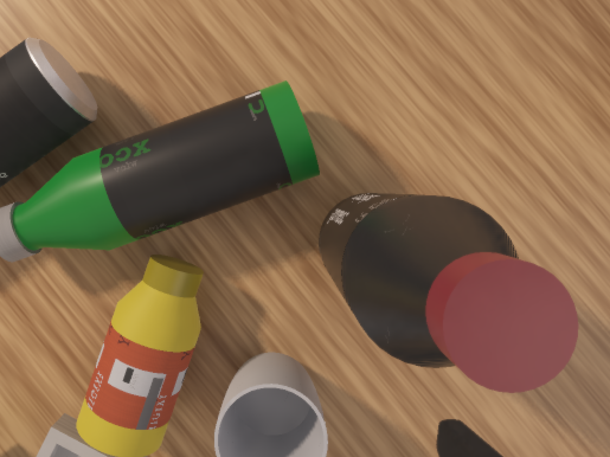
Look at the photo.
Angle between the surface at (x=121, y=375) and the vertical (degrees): 78
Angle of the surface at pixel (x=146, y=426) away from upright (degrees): 51
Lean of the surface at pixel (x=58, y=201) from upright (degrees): 65
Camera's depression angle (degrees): 85
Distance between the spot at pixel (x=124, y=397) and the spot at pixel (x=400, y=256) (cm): 17
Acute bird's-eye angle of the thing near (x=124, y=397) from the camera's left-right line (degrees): 71
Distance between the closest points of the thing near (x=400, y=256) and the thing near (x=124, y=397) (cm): 6
